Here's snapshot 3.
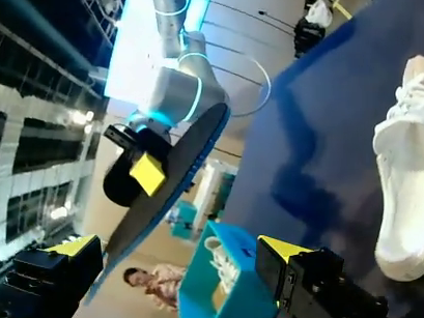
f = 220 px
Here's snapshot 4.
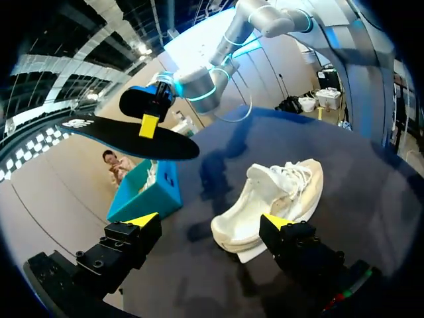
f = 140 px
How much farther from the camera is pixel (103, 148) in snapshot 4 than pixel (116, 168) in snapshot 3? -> 6.3 ft.
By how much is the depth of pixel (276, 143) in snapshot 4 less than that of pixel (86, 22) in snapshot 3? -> 10.7 ft.
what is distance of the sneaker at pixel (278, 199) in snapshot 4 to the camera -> 0.6 ft.
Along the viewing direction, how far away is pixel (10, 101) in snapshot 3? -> 8.3 ft.
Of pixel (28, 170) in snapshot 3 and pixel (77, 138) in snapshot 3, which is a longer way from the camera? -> Pixel (77, 138) in snapshot 3.
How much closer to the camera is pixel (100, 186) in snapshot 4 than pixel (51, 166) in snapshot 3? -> 8.3 ft.
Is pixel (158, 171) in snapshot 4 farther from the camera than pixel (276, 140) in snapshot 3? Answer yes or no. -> No.
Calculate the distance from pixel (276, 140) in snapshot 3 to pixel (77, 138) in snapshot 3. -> 18.9 ft.
